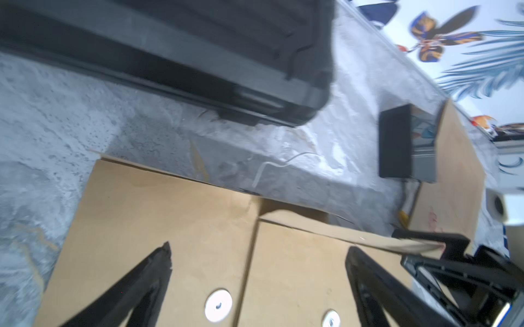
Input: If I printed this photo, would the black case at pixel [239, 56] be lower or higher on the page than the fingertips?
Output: higher
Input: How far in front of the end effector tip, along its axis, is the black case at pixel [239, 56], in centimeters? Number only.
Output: 6.1
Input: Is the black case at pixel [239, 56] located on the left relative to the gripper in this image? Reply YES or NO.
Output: YES
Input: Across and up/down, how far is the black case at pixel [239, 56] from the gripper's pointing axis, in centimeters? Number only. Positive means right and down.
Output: [-1.1, -8.8]
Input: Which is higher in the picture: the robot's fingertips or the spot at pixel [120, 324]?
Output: the robot's fingertips
